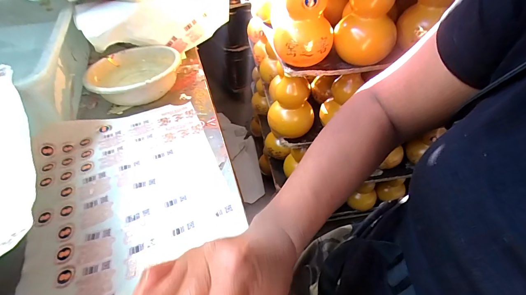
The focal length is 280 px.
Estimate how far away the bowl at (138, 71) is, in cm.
61.7
